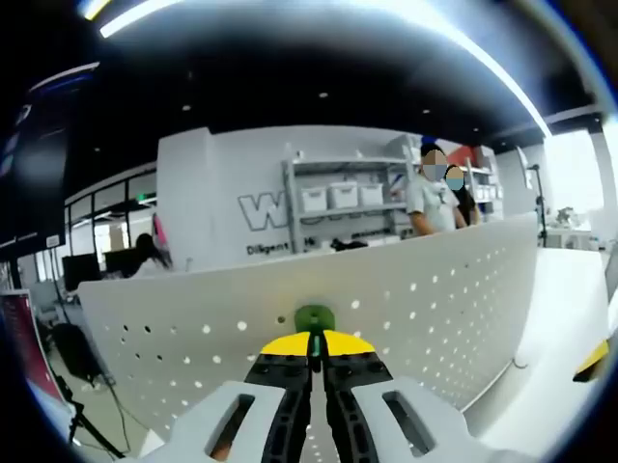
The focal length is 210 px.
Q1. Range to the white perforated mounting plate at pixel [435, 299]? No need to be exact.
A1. Maybe 15 centimeters.

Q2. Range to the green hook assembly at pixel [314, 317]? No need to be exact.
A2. Maybe 12 centimeters.

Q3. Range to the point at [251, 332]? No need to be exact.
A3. Maybe 12 centimeters.

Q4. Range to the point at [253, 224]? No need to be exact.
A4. Maybe 253 centimeters.

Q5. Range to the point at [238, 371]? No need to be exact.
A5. Maybe 12 centimeters.

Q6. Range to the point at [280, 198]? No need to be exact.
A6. Maybe 258 centimeters.

